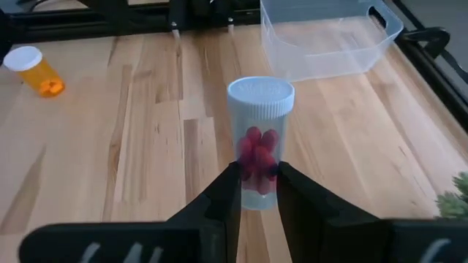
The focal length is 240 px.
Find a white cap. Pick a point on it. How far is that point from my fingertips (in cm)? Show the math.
Where the fingertips would meet: at (261, 171), depth ≈ 10.9 cm
White cap: at (260, 95), depth ≈ 8.2 cm
Forward = object depth − fingertip depth = 8.2 − 10.9 = -2.7 cm
Right of the fingertips ≈ -0.3 cm
Down from the fingertips ≈ -3.1 cm
Straight-line distance = √(forward² + right² + down²) = √((-2.7)² + (-0.3)² + (-3.1)²) = 4.1 cm
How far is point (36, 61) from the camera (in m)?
0.32
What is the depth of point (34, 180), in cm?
29.2
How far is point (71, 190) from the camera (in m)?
0.29
